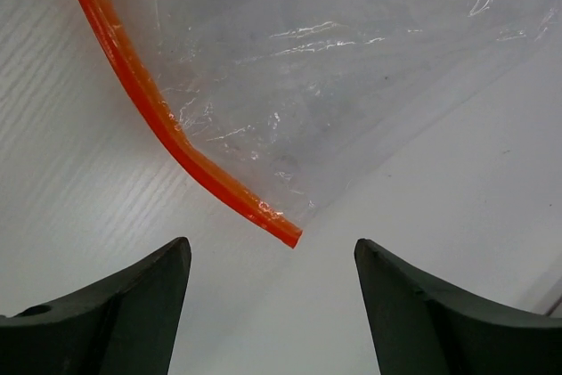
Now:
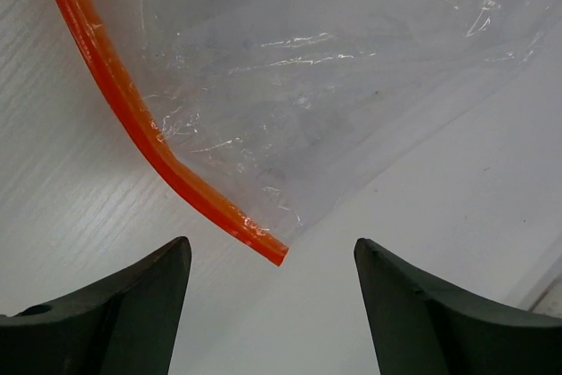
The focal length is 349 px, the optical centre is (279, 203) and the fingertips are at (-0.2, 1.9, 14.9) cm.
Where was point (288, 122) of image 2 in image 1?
[298, 110]
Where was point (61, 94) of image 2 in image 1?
[89, 91]
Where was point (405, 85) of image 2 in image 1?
[412, 69]
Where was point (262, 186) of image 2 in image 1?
[274, 171]
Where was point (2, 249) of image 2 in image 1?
[42, 235]
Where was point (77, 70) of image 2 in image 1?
[101, 69]
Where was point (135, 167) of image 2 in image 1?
[158, 155]
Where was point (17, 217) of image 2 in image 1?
[54, 205]
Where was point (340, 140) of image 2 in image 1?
[350, 125]
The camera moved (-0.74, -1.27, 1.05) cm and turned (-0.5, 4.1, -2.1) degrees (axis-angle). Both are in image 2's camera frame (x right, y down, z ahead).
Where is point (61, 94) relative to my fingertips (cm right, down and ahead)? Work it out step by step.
In image 1: (89, 91)
Lens distortion: small
Without the rotation = (89, 91) rotated by (0.5, -4.1, 2.1) degrees = (59, 75)
Shift in y = 75 - 94 = -19 px
Pixels from centre = 75 - 203 = -128 px
Depth = (focal length · move down - pixels from centre · move ahead) / shift = (349 · (-1.27) - (-128) · 1.05) / (-19) = (-443.23 - (-134.4)) / (-19) = -308.83 / (-19) = 16.3 cm
Right of the camera ≈ -10.3 cm
Down from the camera ≈ -5.2 cm
Offset = (right, down, depth) - fingertips = (-10.3, -5.2, 16.3) - (-0.2, 1.9, 14.9) = (-10.1, -7.1, 1.4) cm
Is that point where the fingertips would close? no
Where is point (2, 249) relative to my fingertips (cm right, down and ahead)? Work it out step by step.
In image 1: (42, 235)
Lens distortion: small
Without the rotation = (42, 235) rotated by (0.5, -4.1, 2.1) degrees = (3, 224)
Shift in y = 224 - 249 = -25 px
Pixels from centre = 224 - 203 = 21 px
Depth = (focal length · move down - pixels from centre · move ahead) / shift = (349 · (-1.27) - 21 · 1.05) / (-25) = (-443.23 - 22.05) / (-25) = -465.28 / (-25) = 18.6 cm
Right of the camera ≈ -15.0 cm
Down from the camera ≈ 2.5 cm
Offset = (right, down, depth) - fingertips = (-15.0, 2.5, 18.6) - (-0.2, 1.9, 14.9) = (-14.8, 0.6, 3.7) cm
Is that point where the fingertips would close? no
